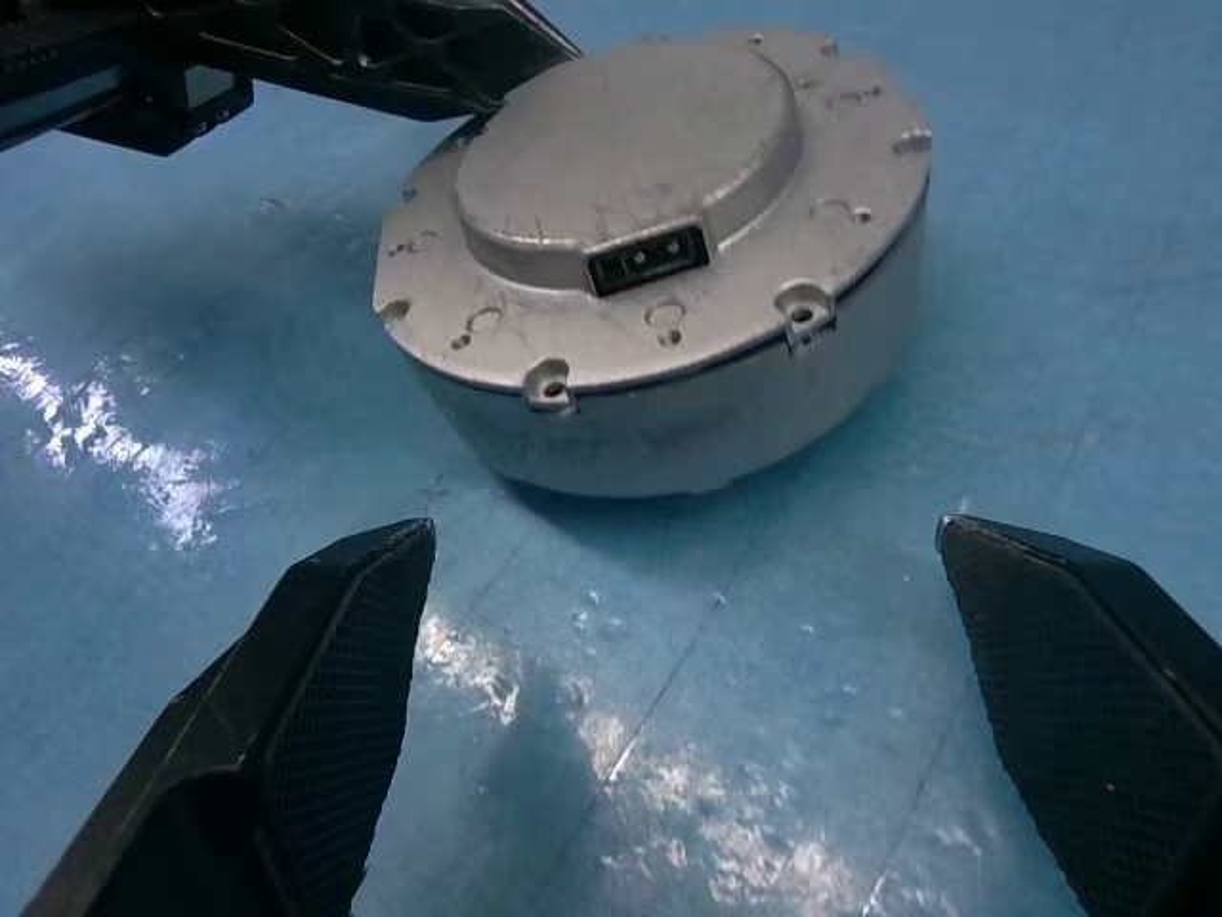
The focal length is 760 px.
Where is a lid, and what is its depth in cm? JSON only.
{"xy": [631, 161], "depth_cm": 11.5}
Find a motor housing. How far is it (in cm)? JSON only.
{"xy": [669, 392], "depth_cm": 10.2}
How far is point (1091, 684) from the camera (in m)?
0.070
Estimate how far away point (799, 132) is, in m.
0.115
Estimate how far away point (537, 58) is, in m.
0.139
